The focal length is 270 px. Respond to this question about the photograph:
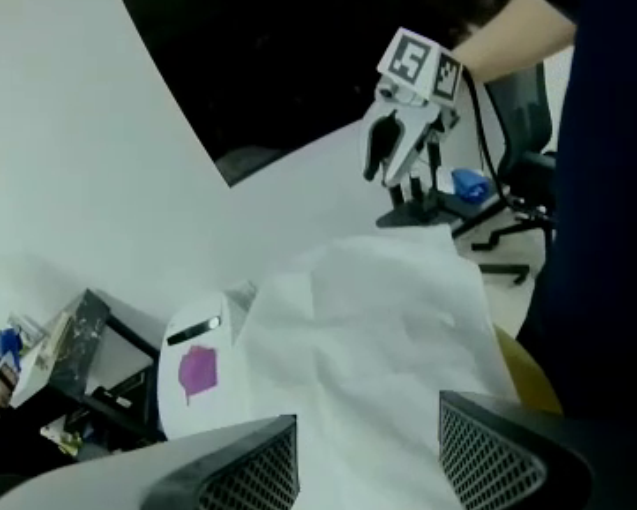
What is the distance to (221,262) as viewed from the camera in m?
1.211

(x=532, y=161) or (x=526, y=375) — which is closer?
(x=526, y=375)

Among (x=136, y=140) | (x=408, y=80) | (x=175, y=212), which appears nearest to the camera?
(x=408, y=80)

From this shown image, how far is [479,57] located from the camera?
0.945 ft

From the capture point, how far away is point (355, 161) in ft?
3.729

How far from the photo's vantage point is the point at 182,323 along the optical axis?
1.120 m

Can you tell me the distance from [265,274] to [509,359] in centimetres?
112.3

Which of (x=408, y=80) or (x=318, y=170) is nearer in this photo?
(x=408, y=80)

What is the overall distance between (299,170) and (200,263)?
0.599m

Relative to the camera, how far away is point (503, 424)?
2.08 inches

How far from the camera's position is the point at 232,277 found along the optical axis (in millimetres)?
1266

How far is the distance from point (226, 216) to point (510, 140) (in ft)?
4.252

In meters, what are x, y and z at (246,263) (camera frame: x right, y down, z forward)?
(-0.339, 0.039, 1.253)

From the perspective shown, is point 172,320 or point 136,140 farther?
point 172,320

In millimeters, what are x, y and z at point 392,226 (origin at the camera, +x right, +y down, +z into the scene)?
(253, -100, 890)

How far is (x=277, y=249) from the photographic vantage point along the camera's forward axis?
1.262 metres

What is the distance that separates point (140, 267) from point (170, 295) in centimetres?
19.4

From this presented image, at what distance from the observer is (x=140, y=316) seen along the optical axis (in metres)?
1.214

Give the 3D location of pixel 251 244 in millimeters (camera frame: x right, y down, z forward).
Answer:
(-303, -49, 1212)

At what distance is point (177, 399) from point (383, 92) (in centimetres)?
111.9

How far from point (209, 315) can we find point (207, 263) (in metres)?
0.237

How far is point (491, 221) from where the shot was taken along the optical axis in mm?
1476

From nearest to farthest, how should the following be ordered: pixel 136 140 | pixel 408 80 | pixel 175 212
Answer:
1. pixel 408 80
2. pixel 136 140
3. pixel 175 212
